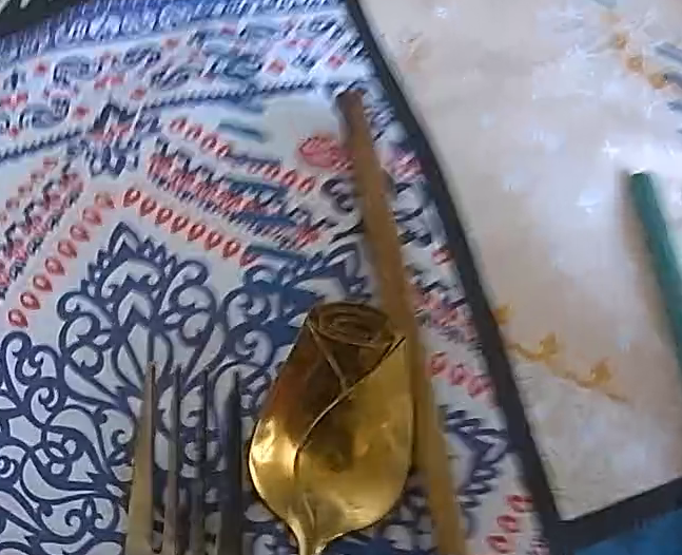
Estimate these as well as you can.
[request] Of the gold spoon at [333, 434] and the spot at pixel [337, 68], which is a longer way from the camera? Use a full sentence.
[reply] Comparing how far the gold spoon at [333, 434] and the spot at pixel [337, 68] are from the camera, the farther is the spot at pixel [337, 68].
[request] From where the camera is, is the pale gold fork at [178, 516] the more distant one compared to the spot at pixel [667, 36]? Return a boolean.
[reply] false
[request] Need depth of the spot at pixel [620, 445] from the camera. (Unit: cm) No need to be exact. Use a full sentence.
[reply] In camera coordinates, the spot at pixel [620, 445] has a depth of 14 centimetres.
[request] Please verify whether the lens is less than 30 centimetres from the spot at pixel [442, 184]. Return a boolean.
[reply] true
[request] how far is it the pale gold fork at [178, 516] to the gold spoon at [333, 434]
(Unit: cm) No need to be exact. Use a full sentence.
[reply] The pale gold fork at [178, 516] and the gold spoon at [333, 434] sit about 4 centimetres from each other.
